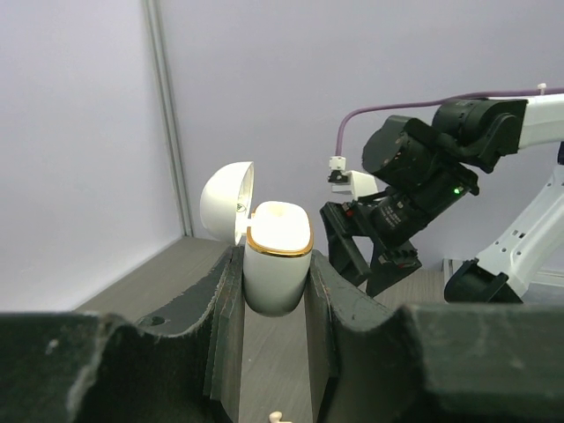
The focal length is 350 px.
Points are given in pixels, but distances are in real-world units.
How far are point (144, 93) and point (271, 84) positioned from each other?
33.3cm

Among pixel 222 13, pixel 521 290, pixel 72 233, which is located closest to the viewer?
pixel 521 290

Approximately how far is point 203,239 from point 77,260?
0.336 metres

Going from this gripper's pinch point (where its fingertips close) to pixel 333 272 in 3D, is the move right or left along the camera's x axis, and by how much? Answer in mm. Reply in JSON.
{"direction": "right", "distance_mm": 20}

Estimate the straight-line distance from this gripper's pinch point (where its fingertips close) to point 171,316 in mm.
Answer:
77

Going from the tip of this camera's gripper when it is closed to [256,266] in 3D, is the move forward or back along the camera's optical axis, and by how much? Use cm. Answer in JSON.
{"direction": "back", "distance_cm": 4.2}

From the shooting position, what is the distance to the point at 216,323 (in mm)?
73

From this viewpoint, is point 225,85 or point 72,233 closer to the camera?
point 72,233

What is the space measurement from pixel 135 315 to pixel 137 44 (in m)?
0.640

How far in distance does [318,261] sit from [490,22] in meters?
0.711

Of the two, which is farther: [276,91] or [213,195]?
[276,91]

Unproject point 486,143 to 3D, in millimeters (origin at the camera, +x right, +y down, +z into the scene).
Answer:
(202, -70, 341)

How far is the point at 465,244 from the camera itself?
77.8 cm

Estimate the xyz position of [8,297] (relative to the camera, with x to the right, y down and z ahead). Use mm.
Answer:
(-504, 154, 628)

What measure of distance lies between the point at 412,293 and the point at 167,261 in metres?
0.592

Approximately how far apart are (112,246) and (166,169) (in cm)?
26.2

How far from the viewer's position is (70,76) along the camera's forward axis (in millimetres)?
696

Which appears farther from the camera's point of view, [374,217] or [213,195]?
[374,217]

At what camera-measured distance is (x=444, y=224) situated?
783 millimetres

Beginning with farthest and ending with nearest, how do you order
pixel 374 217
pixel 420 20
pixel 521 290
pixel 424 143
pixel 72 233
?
pixel 72 233, pixel 420 20, pixel 521 290, pixel 374 217, pixel 424 143

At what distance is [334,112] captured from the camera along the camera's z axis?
2.551 ft

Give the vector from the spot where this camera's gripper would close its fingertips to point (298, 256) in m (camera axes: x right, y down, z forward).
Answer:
(0.008, -0.005, -0.043)

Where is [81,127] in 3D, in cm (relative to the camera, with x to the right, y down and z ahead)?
(-42.7, -18.2, 72.7)

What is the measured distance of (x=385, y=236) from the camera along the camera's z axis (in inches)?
16.03

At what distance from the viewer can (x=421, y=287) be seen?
0.712m

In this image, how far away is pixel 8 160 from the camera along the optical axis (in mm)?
607

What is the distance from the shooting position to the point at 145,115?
889mm
